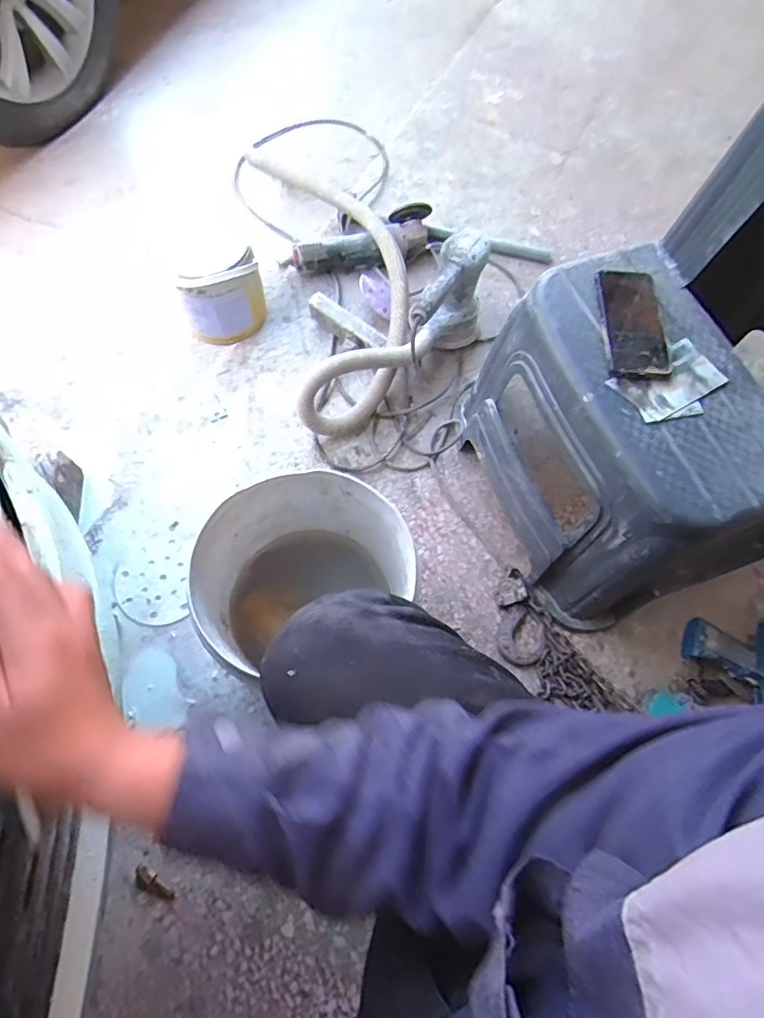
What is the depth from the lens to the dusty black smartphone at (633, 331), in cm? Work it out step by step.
Edge pixels: (624, 271), (643, 379)
Real span across the line of sight ≈ 13.7 cm
Span in the image = √((643 − 624)² + (379 − 271)²) = 110 px
Focal length ≈ 570 px
Depth = focal length × real span ÷ span in the image = 570 × 13.7 ÷ 110 = 71.0 cm
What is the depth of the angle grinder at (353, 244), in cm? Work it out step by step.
Edge pixels: (291, 263), (432, 211)
Real span across the line of sight ≈ 30.0 cm
Span in the image = √((432 − 291)² + (263 − 211)²) = 150 px
Depth = focal length × real span ÷ span in the image = 570 × 30.0 ÷ 150 = 114.0 cm
